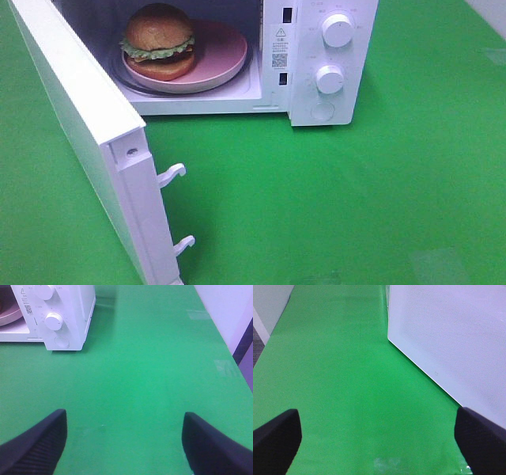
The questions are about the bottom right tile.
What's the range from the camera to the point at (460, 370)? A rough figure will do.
approx. 36 centimetres
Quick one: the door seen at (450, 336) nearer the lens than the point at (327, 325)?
yes
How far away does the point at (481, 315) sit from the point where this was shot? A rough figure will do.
approx. 28 centimetres
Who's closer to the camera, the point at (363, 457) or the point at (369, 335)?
the point at (363, 457)
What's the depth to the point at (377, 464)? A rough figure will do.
approx. 33 centimetres
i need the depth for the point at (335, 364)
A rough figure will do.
approx. 49 centimetres
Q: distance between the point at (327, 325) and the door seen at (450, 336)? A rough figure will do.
approx. 39 centimetres
